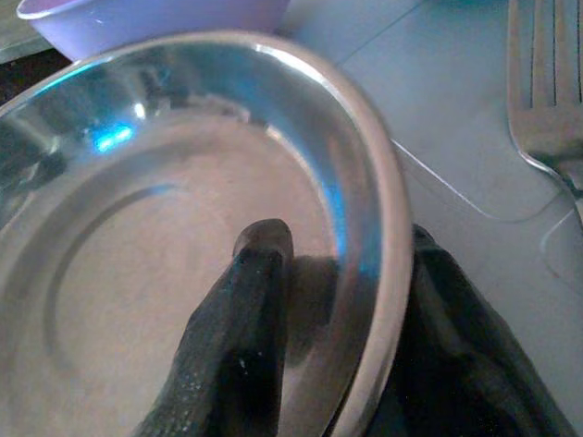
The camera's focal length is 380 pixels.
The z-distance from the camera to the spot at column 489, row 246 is 3.9 inches.
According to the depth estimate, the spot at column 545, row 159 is 4.1 inches from the camera.
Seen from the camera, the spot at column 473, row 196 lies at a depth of 4.3 inches.
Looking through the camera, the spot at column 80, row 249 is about 5.8 inches away.
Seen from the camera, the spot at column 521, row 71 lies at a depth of 4.9 inches.
